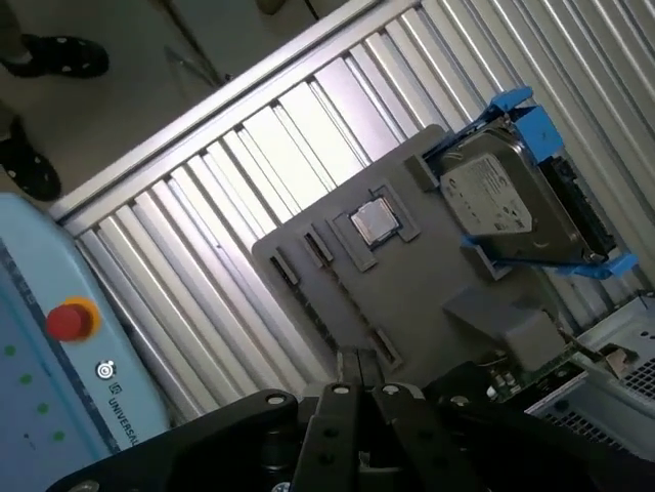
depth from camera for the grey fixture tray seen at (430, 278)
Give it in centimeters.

The grey fixture tray seen at (430, 278) is at a depth of 37.1 cm.

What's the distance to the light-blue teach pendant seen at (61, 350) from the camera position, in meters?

The distance from the camera to the light-blue teach pendant seen at (61, 350) is 0.340 m.

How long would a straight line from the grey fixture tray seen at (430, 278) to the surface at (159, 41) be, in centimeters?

The segment joining the grey fixture tray seen at (430, 278) and the surface at (159, 41) has a length of 114.7 cm.

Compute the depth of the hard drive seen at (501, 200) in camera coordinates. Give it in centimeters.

The hard drive seen at (501, 200) appears at a camera distance of 27.1 cm.

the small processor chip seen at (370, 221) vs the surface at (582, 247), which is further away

In terms of distance to the camera, between the small processor chip seen at (370, 221) and the surface at (582, 247) the larger belongs to the small processor chip seen at (370, 221).

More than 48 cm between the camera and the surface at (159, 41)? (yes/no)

yes

